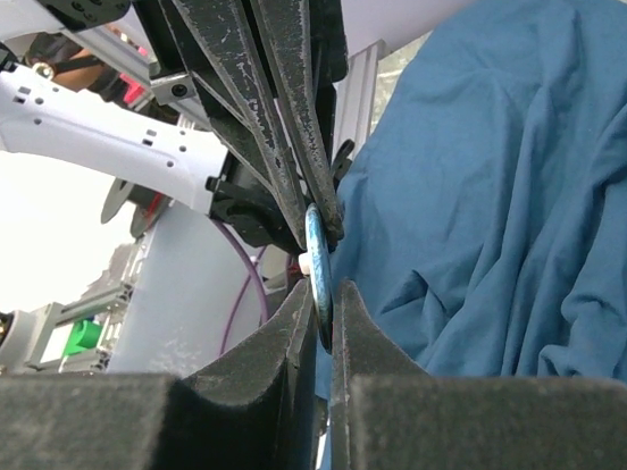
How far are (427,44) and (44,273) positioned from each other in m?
1.226

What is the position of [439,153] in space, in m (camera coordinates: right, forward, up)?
(0.125, 0.481, 0.081)

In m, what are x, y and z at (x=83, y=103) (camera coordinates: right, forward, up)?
(-0.196, 0.433, 0.113)

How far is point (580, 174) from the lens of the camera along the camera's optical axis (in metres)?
0.341

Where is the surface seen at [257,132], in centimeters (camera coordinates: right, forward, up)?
(-1.6, 14.4, 3.0)

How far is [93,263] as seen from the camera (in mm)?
1143

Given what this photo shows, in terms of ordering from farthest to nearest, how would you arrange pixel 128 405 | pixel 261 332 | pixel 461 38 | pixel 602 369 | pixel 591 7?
pixel 461 38
pixel 591 7
pixel 602 369
pixel 261 332
pixel 128 405

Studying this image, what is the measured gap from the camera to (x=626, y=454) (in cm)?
2.9

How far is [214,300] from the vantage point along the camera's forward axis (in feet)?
2.172

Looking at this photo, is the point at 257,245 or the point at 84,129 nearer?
the point at 84,129

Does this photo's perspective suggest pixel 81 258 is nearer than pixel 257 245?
No

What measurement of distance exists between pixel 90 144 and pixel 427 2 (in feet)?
1.383

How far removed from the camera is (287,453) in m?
0.064

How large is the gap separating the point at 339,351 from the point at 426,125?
45.9cm

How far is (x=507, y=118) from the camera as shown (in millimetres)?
409

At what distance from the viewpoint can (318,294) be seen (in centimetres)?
12.5

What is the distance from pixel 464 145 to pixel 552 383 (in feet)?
1.495

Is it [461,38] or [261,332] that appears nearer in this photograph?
[261,332]

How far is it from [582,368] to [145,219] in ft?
2.884

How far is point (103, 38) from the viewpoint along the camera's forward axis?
0.680 m

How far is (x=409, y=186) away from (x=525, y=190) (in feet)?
0.491

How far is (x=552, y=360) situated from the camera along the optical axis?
257mm

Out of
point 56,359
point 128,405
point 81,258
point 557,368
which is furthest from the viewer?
point 81,258
